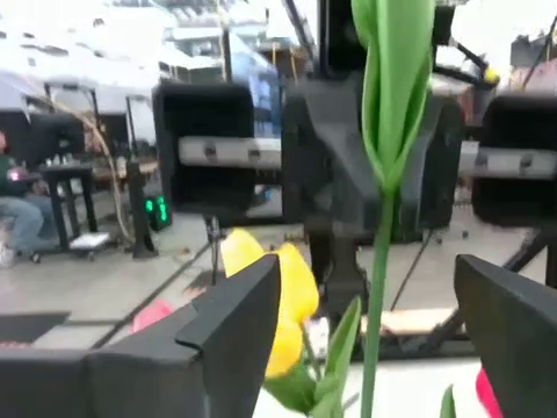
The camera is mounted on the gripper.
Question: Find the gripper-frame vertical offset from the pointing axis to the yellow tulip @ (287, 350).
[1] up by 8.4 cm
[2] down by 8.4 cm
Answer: [2] down by 8.4 cm

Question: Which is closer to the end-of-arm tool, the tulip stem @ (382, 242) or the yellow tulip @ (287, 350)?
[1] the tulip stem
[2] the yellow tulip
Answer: [1] the tulip stem

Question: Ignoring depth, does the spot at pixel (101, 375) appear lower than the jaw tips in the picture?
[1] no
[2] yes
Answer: [2] yes

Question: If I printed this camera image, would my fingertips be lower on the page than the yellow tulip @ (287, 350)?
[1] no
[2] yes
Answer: [1] no

